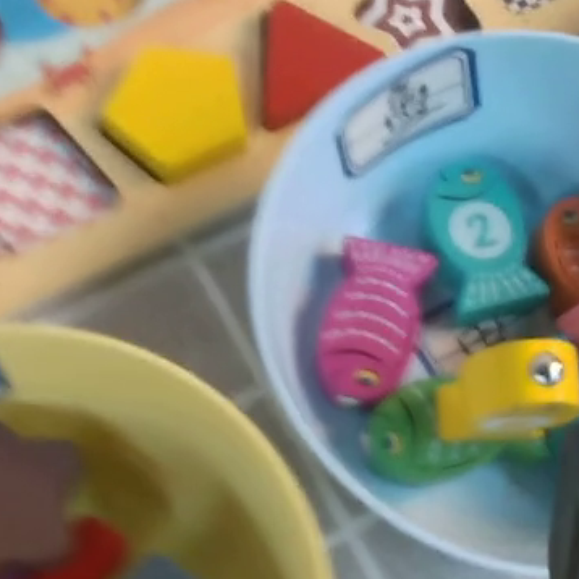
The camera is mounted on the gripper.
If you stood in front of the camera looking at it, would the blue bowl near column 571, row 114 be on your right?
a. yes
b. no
b
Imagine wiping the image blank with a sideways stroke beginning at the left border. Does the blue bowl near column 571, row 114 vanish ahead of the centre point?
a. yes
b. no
b
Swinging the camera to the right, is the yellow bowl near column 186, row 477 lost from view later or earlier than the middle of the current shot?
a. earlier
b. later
a
